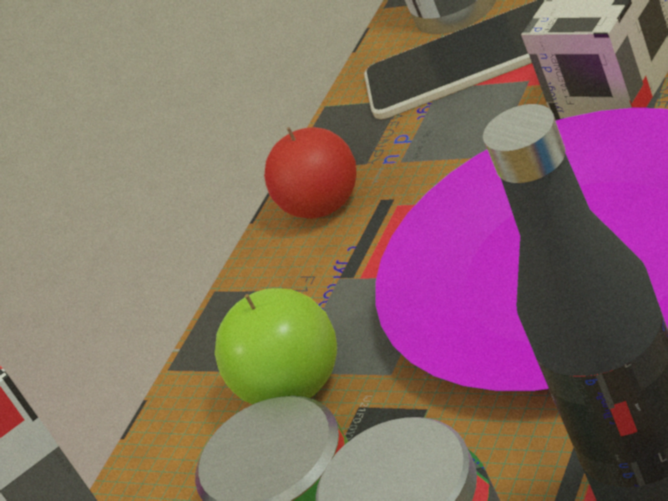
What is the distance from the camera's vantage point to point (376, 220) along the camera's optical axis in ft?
3.381

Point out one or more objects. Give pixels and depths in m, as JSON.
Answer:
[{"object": "phone", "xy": [450, 63], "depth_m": 1.128}]

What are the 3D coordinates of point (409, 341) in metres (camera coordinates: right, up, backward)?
(0.043, -0.052, -0.895)

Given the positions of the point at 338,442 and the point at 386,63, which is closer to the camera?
the point at 338,442

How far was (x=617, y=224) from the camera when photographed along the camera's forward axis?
0.927 m

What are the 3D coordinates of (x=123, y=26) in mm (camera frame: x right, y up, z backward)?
(-468, 500, -3477)

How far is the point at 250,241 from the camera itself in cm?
106.7

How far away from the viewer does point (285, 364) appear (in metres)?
0.879

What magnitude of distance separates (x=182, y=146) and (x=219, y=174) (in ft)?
0.526

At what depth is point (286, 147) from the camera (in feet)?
3.382

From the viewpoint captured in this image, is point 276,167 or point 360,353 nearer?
point 360,353

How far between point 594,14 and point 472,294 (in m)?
0.200

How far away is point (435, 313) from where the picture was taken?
918mm

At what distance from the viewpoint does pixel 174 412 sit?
95.8 centimetres

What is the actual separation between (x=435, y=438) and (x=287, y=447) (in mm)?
161

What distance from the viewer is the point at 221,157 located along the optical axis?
2.891m

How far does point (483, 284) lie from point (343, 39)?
2.165 metres

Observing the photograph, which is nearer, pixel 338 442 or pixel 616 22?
pixel 338 442
